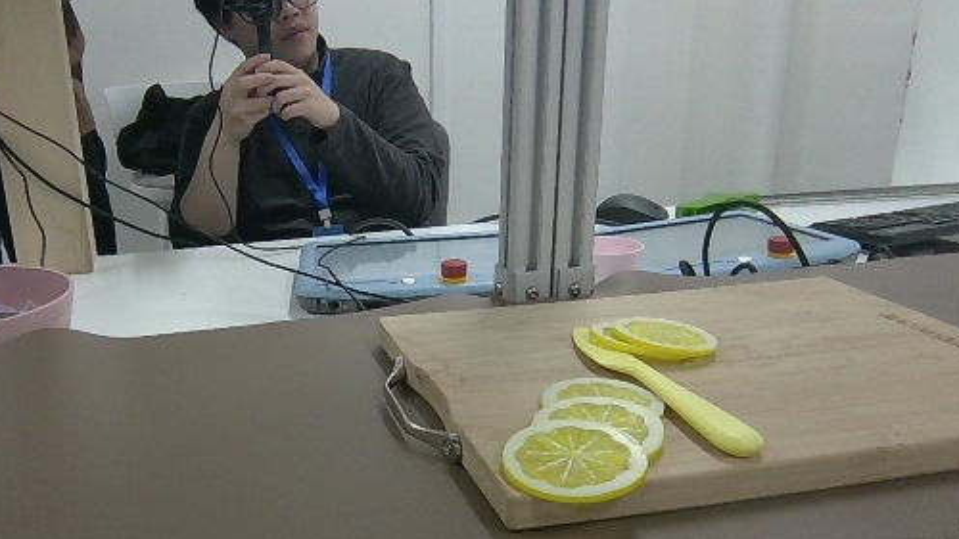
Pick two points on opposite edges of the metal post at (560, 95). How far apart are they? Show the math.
Real size ~ 6.4 cm
Edge pixels: (504, 93), (600, 97)
Apparent size = sqrt((600 - 504)**2 + (97 - 93)**2) = 96 px
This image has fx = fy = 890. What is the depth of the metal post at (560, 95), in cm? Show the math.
Depth = focal length * real size / apparent size = 890 * 6.4 / 96 = 59.3 cm
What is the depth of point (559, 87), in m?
0.583
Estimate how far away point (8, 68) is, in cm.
107.5
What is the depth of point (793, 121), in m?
2.389
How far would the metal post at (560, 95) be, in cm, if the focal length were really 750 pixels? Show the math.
Depth = focal length * real size / apparent size = 750 * 6.4 / 96 = 50.0 cm
